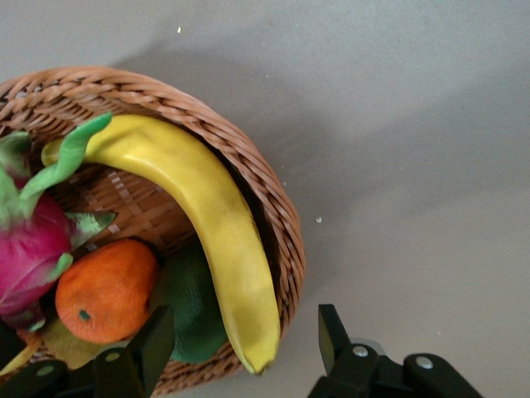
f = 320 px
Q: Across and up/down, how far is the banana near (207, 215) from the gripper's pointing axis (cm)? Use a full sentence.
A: In the gripper frame, pointing the fingers straight at the banana near (207, 215) calls for a shift of 2.3 centimeters to the left and 4.8 centimeters up.
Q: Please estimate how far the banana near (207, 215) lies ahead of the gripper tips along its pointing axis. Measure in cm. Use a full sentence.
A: The axial distance from the jaws to the banana near (207, 215) is 2.9 centimeters.
